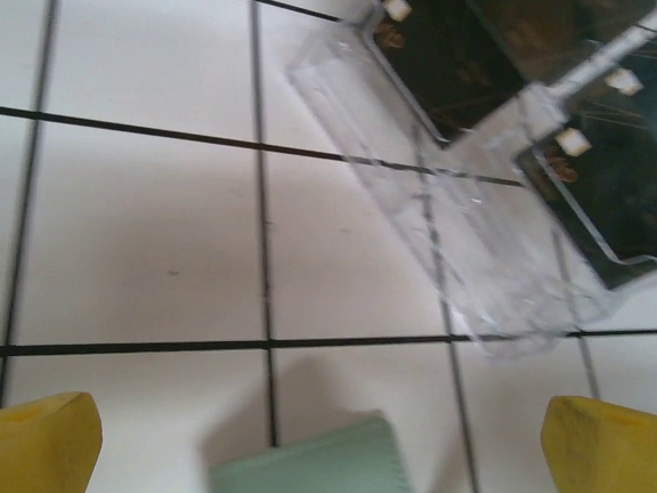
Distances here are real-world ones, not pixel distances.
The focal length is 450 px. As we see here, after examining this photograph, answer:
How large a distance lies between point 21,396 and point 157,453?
53 millimetres

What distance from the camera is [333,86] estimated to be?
26.3 centimetres

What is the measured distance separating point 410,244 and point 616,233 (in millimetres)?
100

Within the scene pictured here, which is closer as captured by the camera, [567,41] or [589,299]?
[567,41]

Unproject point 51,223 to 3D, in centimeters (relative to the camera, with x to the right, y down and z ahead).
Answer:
(-11.3, -1.0, 17.9)

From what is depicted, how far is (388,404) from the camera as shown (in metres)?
0.21

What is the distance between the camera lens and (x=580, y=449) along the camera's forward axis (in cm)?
8.3

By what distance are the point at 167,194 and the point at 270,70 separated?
9.8 centimetres

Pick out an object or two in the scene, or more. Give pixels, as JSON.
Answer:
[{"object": "clear plastic rack", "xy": [471, 250]}]

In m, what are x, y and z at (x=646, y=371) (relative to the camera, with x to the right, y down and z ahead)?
(0.205, 0.081, 0.293)

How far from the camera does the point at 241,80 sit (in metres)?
0.24

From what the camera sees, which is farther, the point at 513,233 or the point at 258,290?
the point at 513,233

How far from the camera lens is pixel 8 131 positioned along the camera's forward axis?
0.603ft

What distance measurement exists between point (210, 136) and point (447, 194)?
0.14m

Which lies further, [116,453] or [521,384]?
[521,384]

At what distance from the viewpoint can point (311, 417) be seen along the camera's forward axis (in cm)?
19.6

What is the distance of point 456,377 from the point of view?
23.4 centimetres

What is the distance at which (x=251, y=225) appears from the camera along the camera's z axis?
0.21 m
